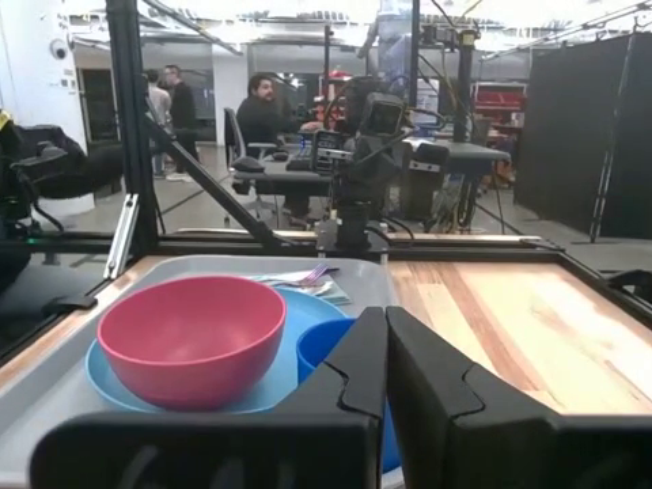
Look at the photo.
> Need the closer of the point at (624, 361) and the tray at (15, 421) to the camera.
the tray at (15, 421)
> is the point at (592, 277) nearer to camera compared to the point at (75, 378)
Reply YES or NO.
NO
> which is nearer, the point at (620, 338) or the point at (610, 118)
the point at (620, 338)
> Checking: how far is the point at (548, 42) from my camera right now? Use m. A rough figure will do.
~4.23 m
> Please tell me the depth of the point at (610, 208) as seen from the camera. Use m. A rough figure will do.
~3.91 m
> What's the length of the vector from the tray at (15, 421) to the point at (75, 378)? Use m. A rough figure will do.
~0.07 m
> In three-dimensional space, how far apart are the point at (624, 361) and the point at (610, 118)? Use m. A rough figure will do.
~4.03 m
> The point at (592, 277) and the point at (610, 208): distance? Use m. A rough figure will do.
~3.92 m
